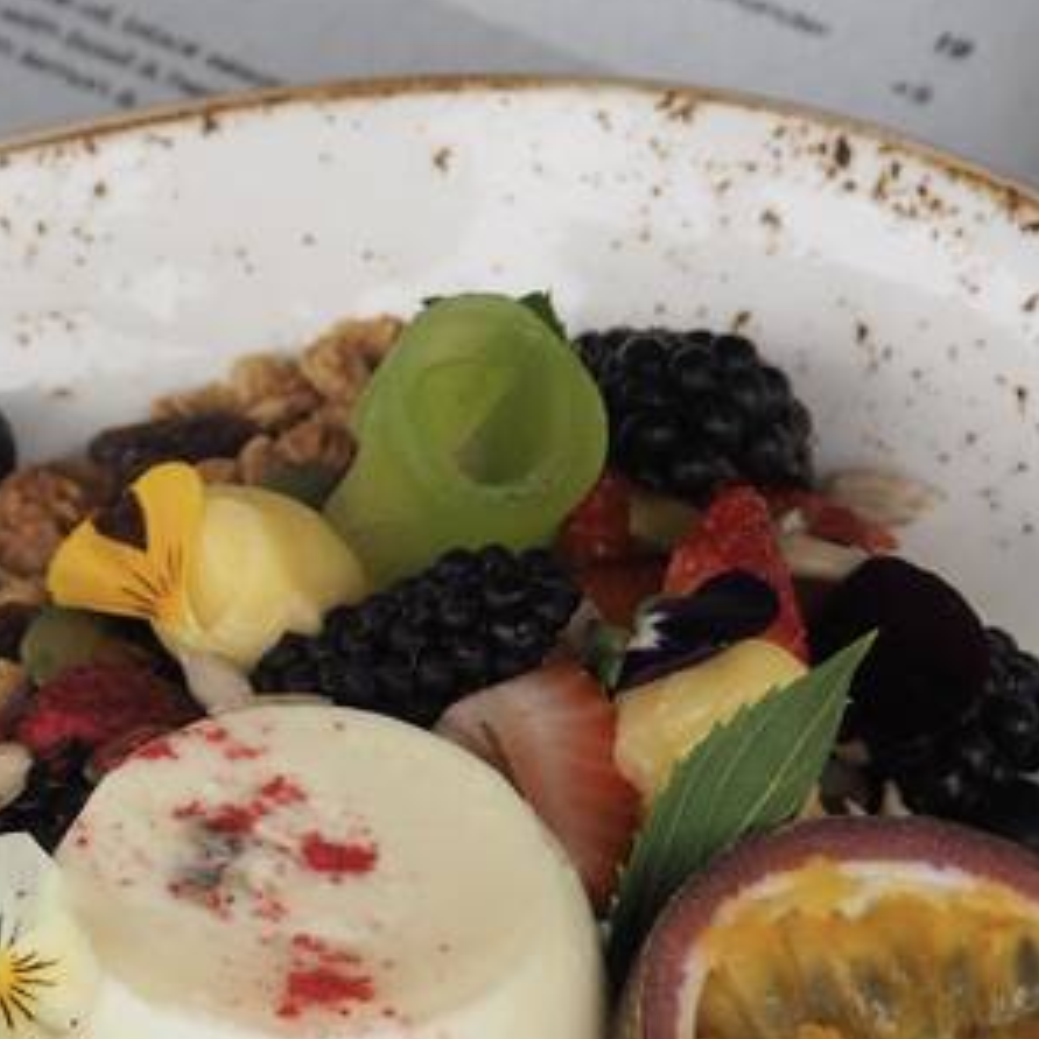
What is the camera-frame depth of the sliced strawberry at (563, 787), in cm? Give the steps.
Opposite edges: (449, 707), (613, 887)
True size across the line of sight ≈ 2.5 cm
Apparent size = √((613 - 449)² + (887 - 707)²) = 244 px
Focal length ≈ 5410 px
Depth = focal length × true size / apparent size = 5410 × 2.5 / 244 = 55.4 cm
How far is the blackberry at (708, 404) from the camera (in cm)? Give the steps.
Opposite edges: (574, 340), (809, 488)
True size across the line of sight ≈ 2.9 cm
Apparent size = √((809 - 574)² + (488 - 340)²) = 278 px
Depth = focal length × true size / apparent size = 5410 × 2.9 / 278 = 56.4 cm
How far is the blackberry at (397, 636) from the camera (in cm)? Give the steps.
Opposite edges: (272, 692), (554, 552)
True size across the line of sight ≈ 3.2 cm
Apparent size = √((554 - 272)² + (692 - 552)²) = 315 px
Depth = focal length × true size / apparent size = 5410 × 3.2 / 315 = 55.0 cm
